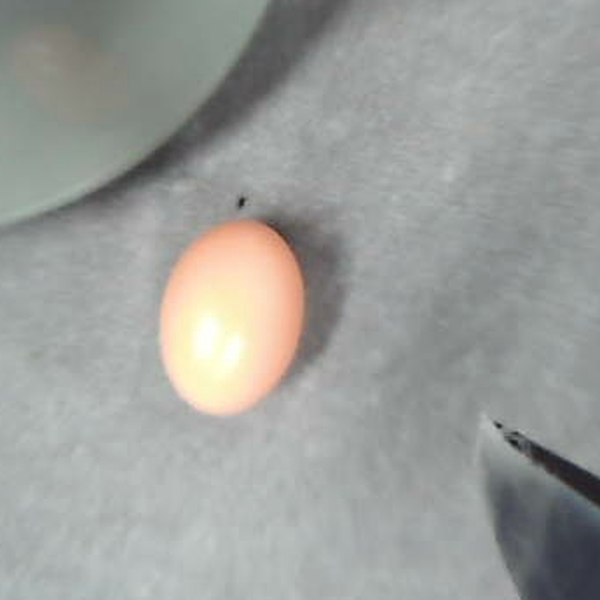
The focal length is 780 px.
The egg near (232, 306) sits 22.3cm from the camera.
